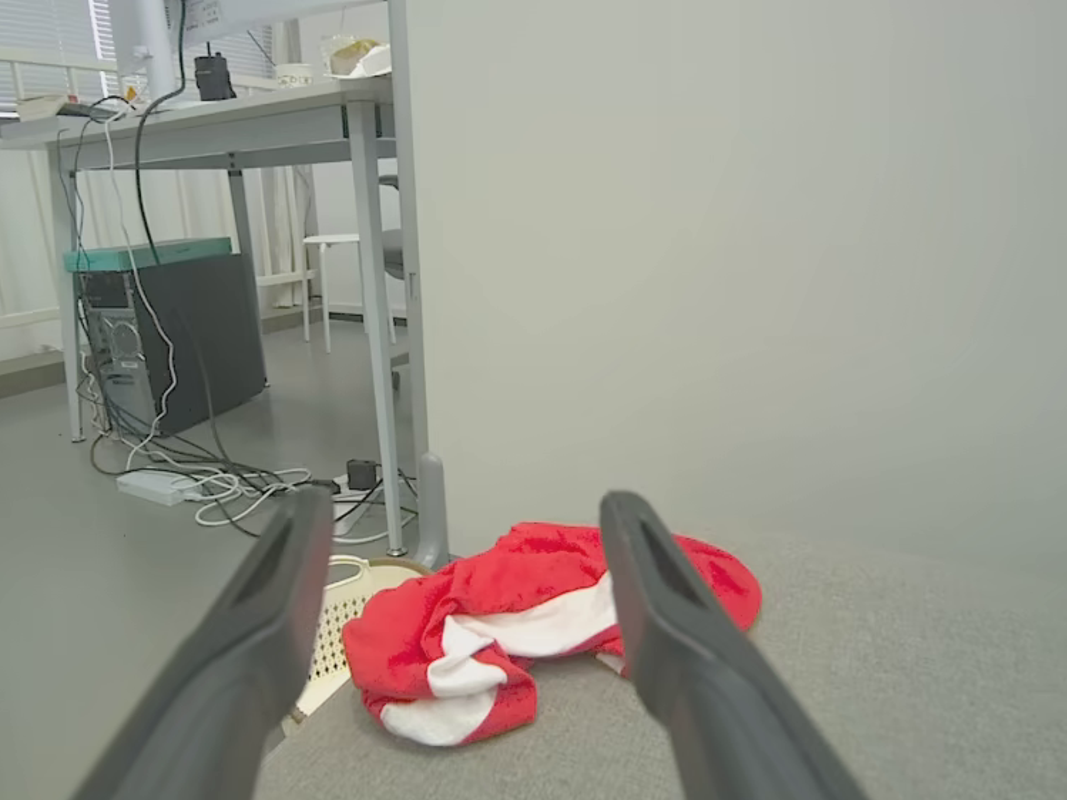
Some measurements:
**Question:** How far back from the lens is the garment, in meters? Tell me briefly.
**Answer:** Roughly 0.35 metres.

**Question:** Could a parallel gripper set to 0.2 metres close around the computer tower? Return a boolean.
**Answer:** False

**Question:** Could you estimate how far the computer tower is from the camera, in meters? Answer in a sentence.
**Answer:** I'd estimate 1.92 metres.

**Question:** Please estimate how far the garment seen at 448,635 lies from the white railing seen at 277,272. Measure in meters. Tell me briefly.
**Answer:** approx 3.37 metres

